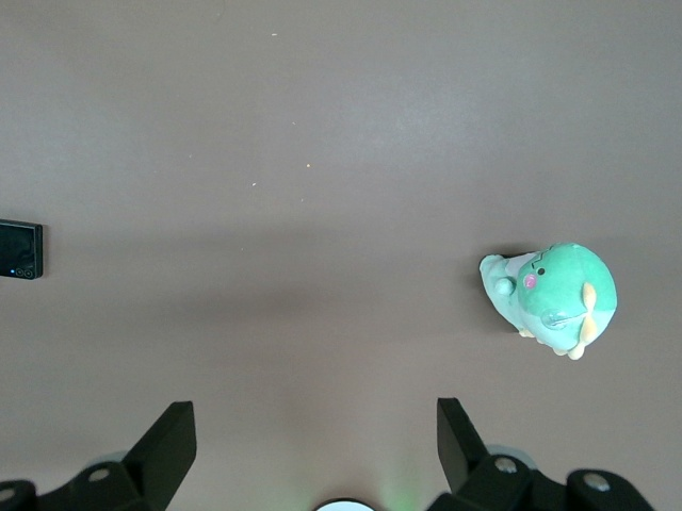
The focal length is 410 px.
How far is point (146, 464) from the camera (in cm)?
11.4
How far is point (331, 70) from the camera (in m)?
0.558
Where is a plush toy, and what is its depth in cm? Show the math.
Position in the image: (555, 293)
Edges: (515, 256), (601, 332)
Apparent size = sqrt((601 - 515)^2 + (332 - 256)^2) = 115 px
Physical size ≈ 13.4 cm
Distance from the camera = focal length * physical size / apparent size = 410 * 13.4 / 115 = 47.8 cm
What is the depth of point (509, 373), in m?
0.647
